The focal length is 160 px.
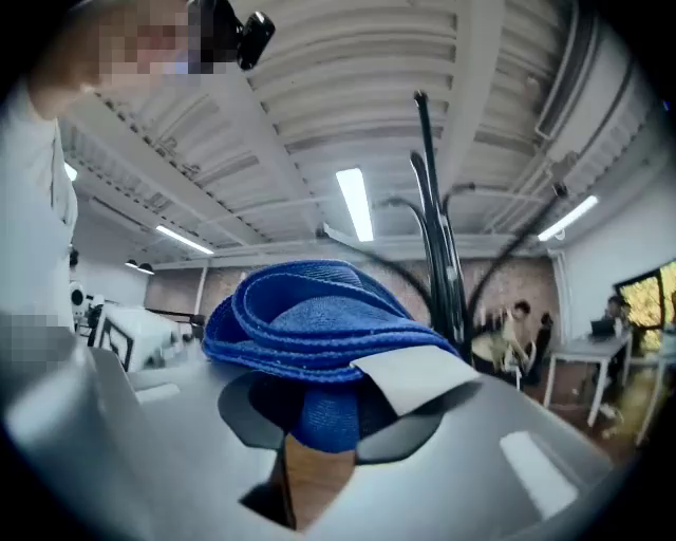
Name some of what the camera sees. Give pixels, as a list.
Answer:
- pole [439,265]
- cloth [306,322]

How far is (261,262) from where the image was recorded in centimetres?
308.6

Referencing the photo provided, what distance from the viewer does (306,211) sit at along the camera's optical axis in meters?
1.849

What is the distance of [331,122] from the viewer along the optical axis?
102.1cm

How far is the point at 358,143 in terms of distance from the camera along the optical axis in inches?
47.26

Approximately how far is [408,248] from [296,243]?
1.807 metres

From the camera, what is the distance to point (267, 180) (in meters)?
1.650

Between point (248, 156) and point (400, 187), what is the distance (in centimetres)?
169.5

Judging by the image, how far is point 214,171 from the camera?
1.429 m

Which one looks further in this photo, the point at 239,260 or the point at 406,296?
the point at 239,260

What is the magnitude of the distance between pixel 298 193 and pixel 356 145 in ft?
2.489

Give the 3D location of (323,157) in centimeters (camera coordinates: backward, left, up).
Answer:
(-137.5, 13.4, 106.4)

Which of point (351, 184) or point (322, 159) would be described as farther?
point (322, 159)

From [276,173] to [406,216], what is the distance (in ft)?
5.987

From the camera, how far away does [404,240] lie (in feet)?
7.073

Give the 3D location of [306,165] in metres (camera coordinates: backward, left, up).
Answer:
(-1.458, 0.313, 1.043)

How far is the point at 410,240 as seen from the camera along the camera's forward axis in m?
2.147

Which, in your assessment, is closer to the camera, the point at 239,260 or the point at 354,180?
the point at 354,180
